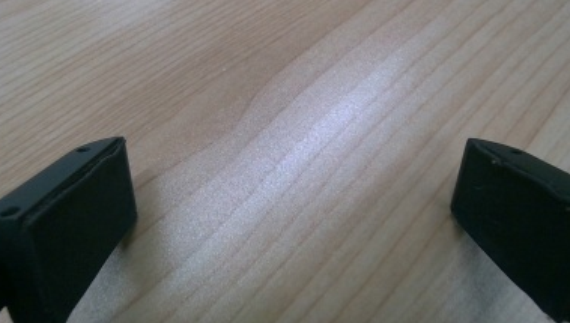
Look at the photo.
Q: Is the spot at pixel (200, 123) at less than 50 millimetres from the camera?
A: Nope
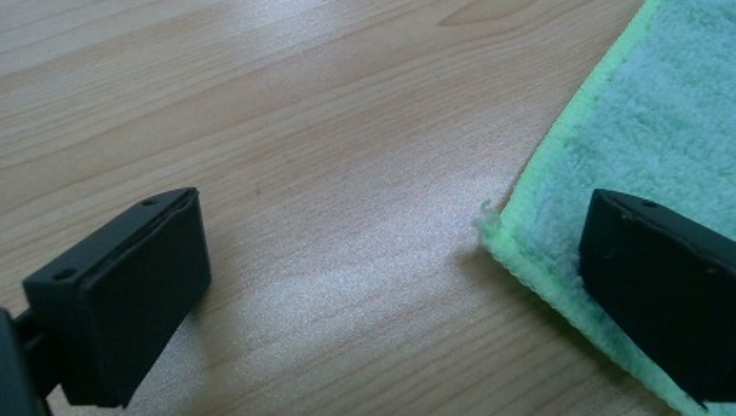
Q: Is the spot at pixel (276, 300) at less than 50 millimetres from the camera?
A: Nope
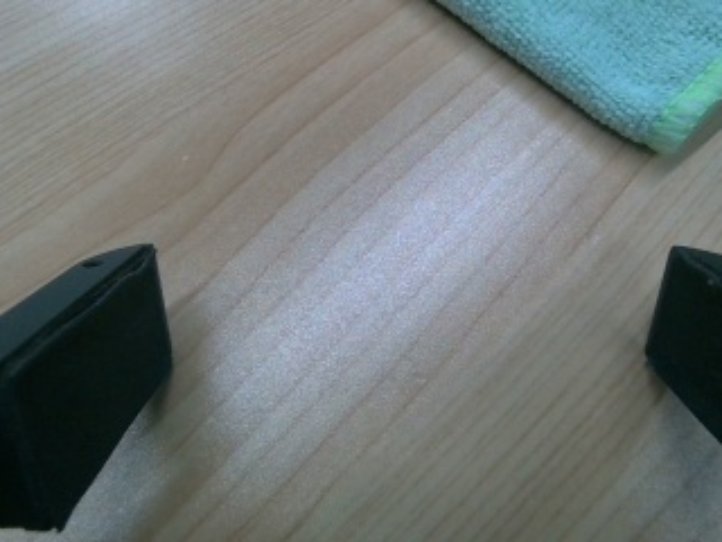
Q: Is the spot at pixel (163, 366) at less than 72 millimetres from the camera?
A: Nope
